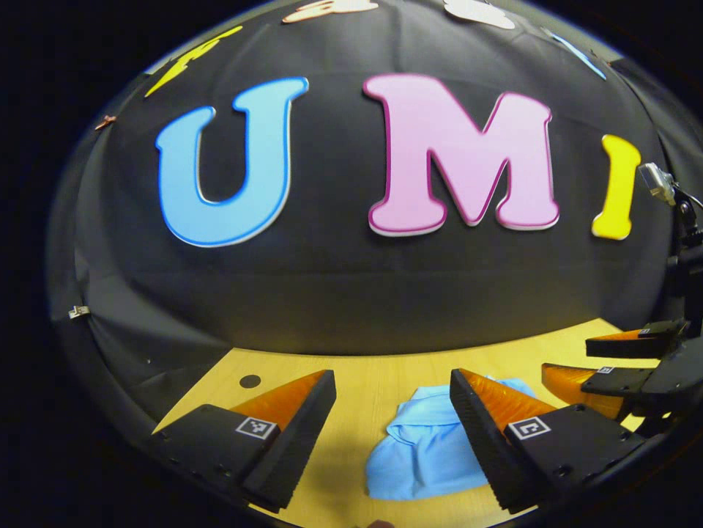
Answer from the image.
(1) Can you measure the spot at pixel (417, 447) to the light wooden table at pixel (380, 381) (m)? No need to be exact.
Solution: 0.18 metres
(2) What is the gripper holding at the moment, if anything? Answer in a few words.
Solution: It doesn't seem to be holding anything
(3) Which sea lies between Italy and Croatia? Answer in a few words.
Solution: The Adriatic Sea
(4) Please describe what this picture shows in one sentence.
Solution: A gripper with black and orange fingers is over a light wooden table with a folded blue cloth on it, in front of a black backdrop decorated with large colourful letters.
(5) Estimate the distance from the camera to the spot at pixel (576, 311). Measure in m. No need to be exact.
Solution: 0.38 metres
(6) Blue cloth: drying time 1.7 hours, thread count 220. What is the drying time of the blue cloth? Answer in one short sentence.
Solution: The blue cloth's drying time is 1.7 hours.
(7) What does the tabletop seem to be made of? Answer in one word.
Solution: Wood
